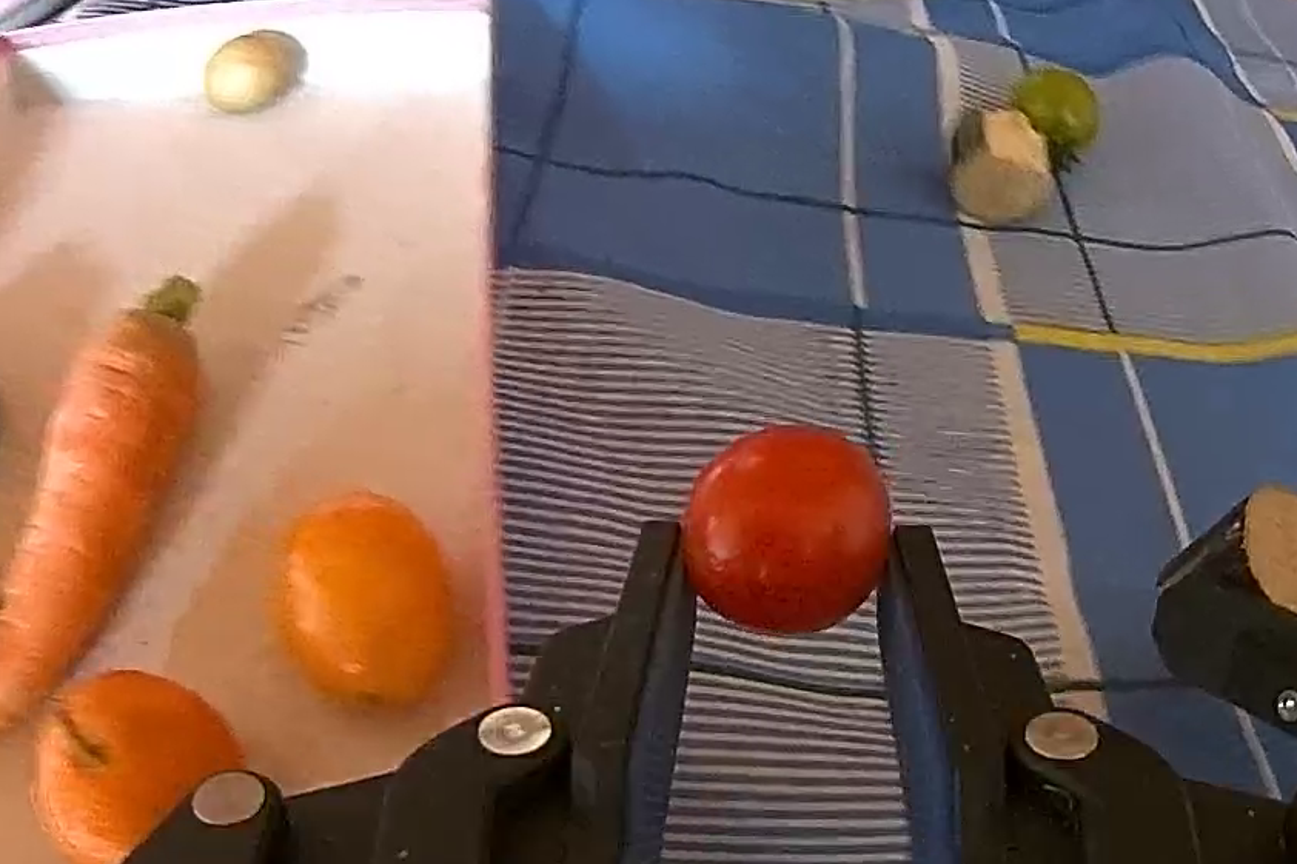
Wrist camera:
the green fruit camera distance - 12.4 inches.
the red tomato depth estimate - 4.2 inches.
distance the green fruit at pixel [1055, 107] to the red tomato at pixel [784, 527] - 9.7 inches.
the red tomato_width - 1.0 inches.
the bed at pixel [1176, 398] depth (from camera) - 10.0 inches.
